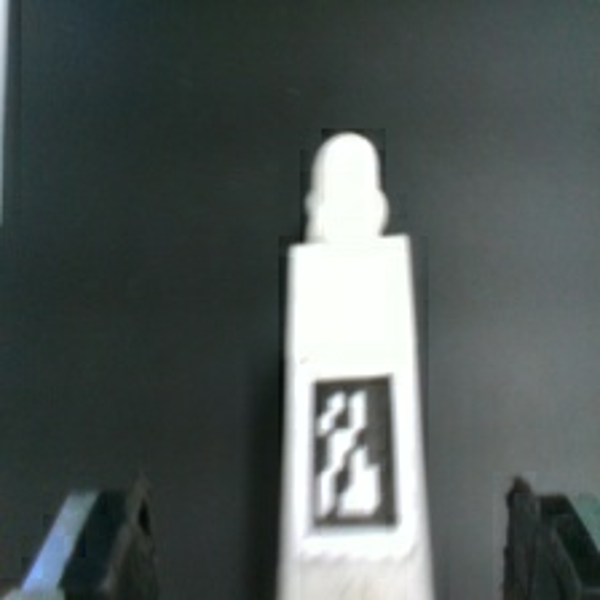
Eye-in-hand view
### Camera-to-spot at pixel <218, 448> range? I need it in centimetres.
17.3 cm.

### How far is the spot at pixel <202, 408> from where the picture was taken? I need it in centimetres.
17.7 cm.

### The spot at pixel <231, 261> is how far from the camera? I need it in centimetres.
19.3 cm.

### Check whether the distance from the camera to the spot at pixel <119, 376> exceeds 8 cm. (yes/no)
Yes.

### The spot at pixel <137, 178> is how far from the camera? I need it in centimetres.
20.7 cm.

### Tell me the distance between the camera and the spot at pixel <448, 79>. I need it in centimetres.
21.2 cm.

